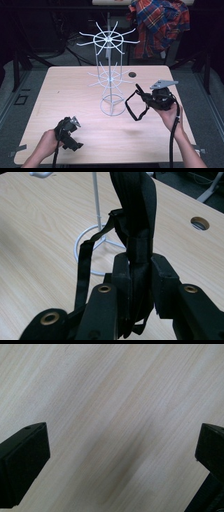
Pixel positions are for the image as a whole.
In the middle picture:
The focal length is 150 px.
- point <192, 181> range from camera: 1537 mm
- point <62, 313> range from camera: 62 mm
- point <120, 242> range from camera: 348 mm
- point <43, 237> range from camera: 358 mm
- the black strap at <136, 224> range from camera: 85 mm
